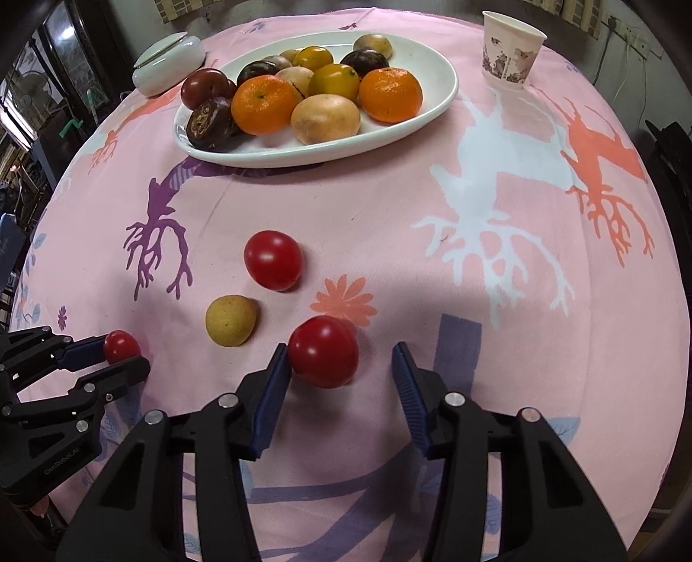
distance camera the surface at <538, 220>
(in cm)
approx. 13.7 cm
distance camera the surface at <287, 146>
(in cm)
approx. 17.2 cm
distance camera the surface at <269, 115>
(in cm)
approx. 14.1 cm
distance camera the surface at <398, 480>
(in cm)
approx. 10.2 cm
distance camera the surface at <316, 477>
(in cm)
approx. 10.7 cm
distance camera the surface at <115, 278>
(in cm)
approx. 16.2 cm
